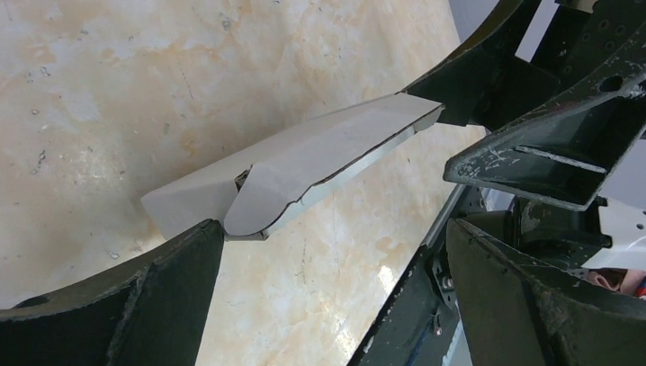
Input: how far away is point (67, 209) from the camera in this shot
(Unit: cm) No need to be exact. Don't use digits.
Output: Seventeen centimetres.
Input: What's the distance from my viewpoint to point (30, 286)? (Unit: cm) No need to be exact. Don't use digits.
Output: Sixteen centimetres.
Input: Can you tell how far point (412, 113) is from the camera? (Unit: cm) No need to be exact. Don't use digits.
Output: Twenty centimetres.
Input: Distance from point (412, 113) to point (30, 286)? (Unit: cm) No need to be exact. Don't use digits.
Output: Nineteen centimetres.
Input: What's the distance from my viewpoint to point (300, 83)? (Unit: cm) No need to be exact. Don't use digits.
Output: Thirty centimetres.
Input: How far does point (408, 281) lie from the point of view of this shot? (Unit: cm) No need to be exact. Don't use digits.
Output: Thirty-nine centimetres.
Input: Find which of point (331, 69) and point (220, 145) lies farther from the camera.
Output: Point (331, 69).
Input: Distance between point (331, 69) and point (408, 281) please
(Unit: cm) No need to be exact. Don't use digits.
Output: Twenty-two centimetres.
